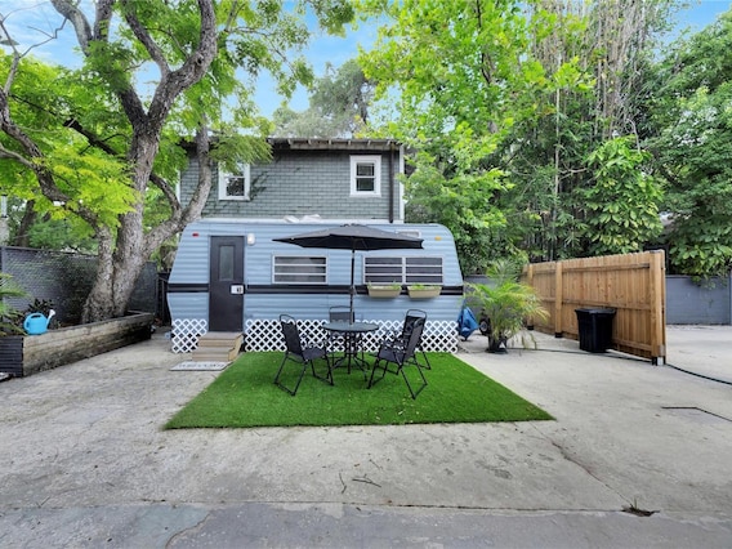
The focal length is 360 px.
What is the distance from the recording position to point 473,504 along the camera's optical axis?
93.7 inches

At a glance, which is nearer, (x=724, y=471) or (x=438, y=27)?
(x=724, y=471)

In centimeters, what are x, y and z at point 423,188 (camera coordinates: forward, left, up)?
(1068, -165, 251)

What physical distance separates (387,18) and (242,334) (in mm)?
13703

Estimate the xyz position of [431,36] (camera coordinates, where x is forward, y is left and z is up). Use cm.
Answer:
(1302, -229, 848)

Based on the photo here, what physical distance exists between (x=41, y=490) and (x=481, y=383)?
464 cm

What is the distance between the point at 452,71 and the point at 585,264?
8.82 metres

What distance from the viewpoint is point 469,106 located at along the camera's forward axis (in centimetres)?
1277

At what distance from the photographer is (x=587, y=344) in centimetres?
760

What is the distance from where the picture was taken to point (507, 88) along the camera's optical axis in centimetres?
1256

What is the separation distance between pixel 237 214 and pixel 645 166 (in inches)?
513

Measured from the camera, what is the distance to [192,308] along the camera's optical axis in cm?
681

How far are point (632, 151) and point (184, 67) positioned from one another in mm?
12409

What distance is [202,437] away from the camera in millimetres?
3231

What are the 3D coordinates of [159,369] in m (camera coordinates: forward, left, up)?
(5.65, 3.32, -1.52)

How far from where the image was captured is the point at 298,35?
30.7ft

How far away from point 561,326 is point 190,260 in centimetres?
882

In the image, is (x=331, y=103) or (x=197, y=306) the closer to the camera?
(x=197, y=306)

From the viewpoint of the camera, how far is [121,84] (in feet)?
23.5

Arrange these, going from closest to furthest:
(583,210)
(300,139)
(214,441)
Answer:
(214,441) → (300,139) → (583,210)

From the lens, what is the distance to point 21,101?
6.97m

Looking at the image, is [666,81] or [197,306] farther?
[666,81]

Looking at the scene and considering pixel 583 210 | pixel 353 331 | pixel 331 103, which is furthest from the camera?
pixel 331 103
